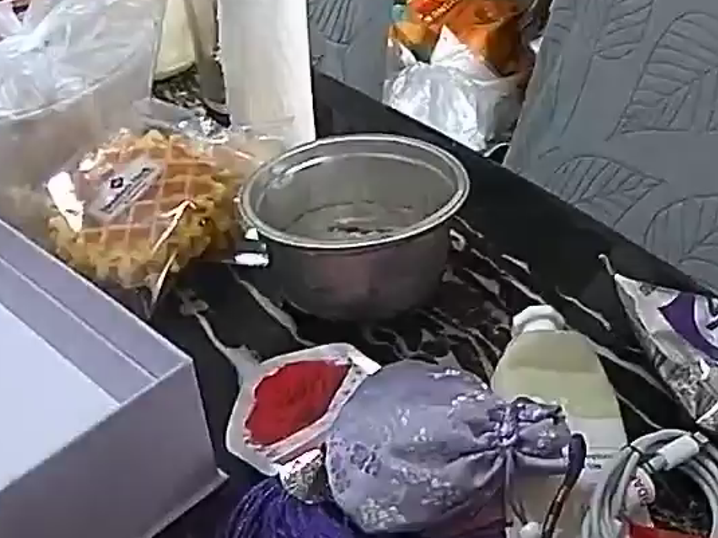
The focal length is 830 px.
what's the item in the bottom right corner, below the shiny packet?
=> a coiled cable
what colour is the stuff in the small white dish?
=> red
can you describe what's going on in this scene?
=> it's a cluttered dark table with white marble-like streaks, holding a metal pot, a bag of waffles, a drawstring pouch and a small dish of red stuff. there's also a bottle, a coiled cable and a pale box around the edges. grey panels with a leaf pattern and some plastic bags are in the background.
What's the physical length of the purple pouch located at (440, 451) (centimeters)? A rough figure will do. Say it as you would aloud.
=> Eight centimetres.
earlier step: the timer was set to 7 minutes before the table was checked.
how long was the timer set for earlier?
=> 7 minutes
